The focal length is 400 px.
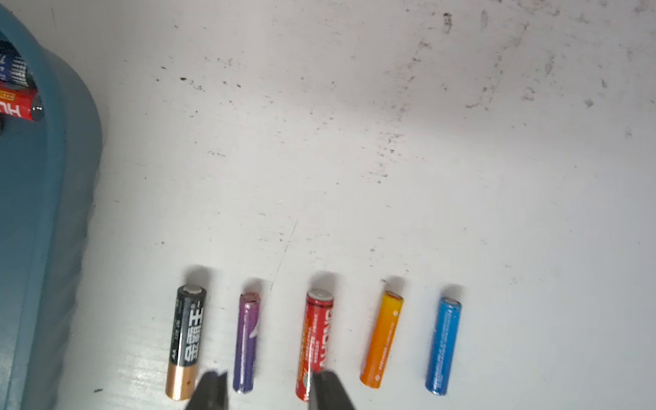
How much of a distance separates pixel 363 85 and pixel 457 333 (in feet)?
0.395

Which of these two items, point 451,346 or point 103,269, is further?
point 451,346

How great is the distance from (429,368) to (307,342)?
64 mm

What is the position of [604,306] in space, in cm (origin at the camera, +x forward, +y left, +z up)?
(23.7, -13.5, -4.6)

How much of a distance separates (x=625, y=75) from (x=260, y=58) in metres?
0.178

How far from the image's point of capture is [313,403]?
0.301 ft

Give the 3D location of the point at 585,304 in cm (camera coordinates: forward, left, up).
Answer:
(23.5, -12.6, -4.5)

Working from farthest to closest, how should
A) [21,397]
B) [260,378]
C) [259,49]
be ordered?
[260,378]
[259,49]
[21,397]

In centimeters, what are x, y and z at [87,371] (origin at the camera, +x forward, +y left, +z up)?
(18.9, 11.8, -7.6)

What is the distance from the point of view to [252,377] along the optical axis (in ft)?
0.661

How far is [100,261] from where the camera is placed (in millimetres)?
182

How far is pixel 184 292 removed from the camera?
18.3 centimetres

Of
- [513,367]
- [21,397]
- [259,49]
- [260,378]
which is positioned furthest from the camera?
[513,367]

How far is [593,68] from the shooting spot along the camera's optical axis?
0.217 m

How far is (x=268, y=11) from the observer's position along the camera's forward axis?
181 mm

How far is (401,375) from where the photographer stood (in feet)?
0.725

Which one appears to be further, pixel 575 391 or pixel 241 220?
pixel 575 391

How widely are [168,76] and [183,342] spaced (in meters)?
0.115

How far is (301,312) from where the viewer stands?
0.205m

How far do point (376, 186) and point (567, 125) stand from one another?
98 millimetres

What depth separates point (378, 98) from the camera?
0.197 meters

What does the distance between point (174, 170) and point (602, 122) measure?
0.688 ft

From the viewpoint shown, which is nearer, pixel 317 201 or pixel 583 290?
pixel 317 201
